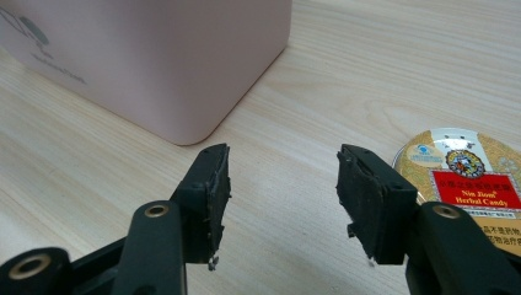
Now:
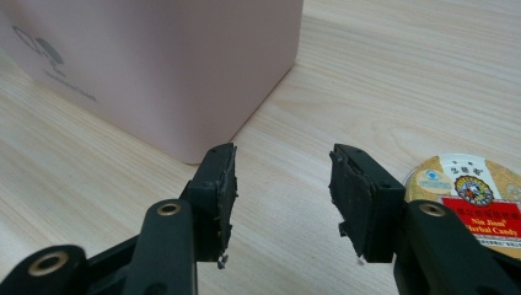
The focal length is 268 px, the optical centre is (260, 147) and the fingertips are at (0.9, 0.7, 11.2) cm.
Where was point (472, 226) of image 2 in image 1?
[462, 198]
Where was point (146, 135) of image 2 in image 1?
[137, 117]
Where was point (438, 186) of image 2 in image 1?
[429, 160]
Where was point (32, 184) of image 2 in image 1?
[24, 168]
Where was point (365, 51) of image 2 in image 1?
[359, 31]
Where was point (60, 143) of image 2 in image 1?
[52, 128]
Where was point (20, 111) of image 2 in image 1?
[11, 97]
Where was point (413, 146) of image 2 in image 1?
[406, 124]
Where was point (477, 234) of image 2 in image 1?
[467, 205]
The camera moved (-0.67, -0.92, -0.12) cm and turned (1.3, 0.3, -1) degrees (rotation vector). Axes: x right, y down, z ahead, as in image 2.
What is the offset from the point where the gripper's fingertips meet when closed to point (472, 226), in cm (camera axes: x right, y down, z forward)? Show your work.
Match in image 1: (462, 198)
Lens distortion: small
With the camera's turn undone = (462, 198) rotated by (-1.3, -0.3, 1) degrees = (460, 208)
Disparity in y = 208 - 226 = -18 px
Pixels from centre = 208 - 147 = 61 px
Depth = (focal length * move down - pixels from centre * move ahead) / disparity = (268 * (-0.92) - 61 * (-0.12)) / (-18) = (-246.56 - (-7.32)) / (-18) = -239.24 / (-18) = 13.3 cm
Right of the camera: about 10.7 cm
Down from the camera: about 4.0 cm
Offset = (right, down, depth) - fingertips = (10.7, 4.0, 13.3) - (0.9, 0.7, 11.2) = (9.8, 3.3, 2.1) cm
Is that point where the fingertips would close? no
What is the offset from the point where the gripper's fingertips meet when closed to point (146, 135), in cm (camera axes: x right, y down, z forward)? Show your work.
Match in image 1: (137, 117)
Lens distortion: small
With the camera's turn undone = (137, 117) rotated by (-1.3, -0.3, 1) degrees = (136, 121)
Disparity in y = 121 - 135 = -14 px
Pixels from centre = 121 - 147 = -26 px
Depth = (focal length * move down - pixels from centre * move ahead) / disparity = (268 * (-0.92) - (-26) * (-0.12)) / (-14) = (-246.56 - 3.12) / (-14) = -249.68 / (-14) = 17.8 cm
Right of the camera = (x - centre x) * depth / focal length = (146 - 260) * 17.8 / 268 = -7.6 cm
Down from the camera = (y - centre y) * depth / focal length = (135 - 147) * 17.8 / 268 = -0.8 cm
Offset = (right, down, depth) - fingertips = (-7.6, -0.8, 17.8) - (0.9, 0.7, 11.2) = (-8.5, -1.5, 6.6) cm
Is that point where the fingertips would close? no
